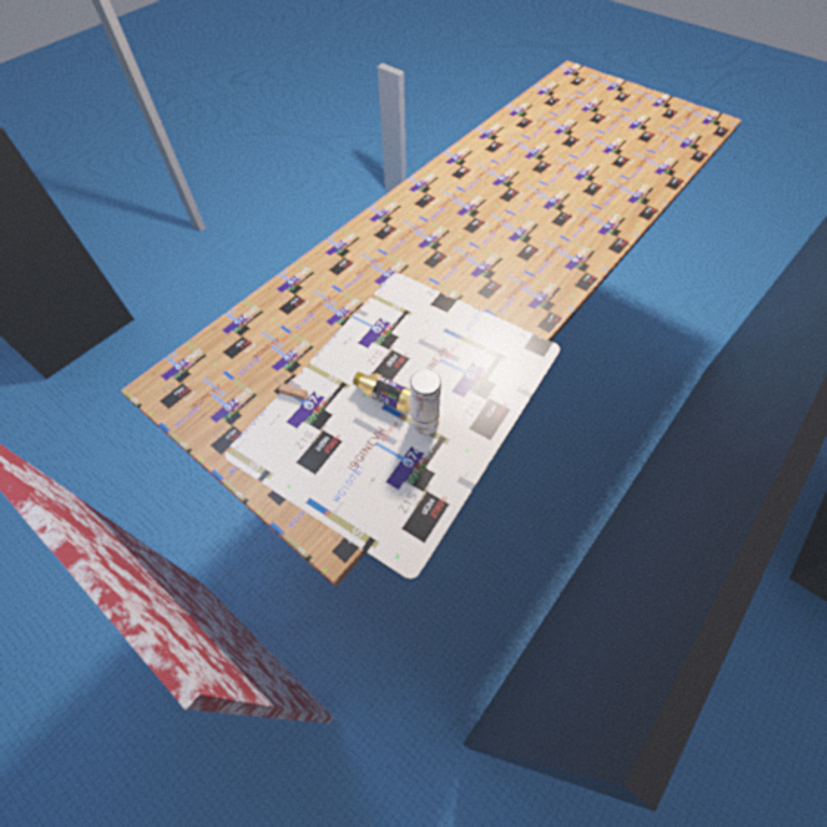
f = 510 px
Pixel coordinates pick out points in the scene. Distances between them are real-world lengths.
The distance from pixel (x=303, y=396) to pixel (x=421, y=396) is 260 mm.
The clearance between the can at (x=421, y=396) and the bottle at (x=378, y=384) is 13 mm.
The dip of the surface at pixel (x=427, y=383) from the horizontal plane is 1 deg.
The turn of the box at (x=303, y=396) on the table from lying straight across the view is 18 deg.
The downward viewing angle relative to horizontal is 58 deg.
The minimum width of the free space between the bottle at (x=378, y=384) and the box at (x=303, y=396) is 87 mm.
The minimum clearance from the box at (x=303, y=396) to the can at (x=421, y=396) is 206 mm.
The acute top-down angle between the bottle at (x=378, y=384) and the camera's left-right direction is 28 deg.
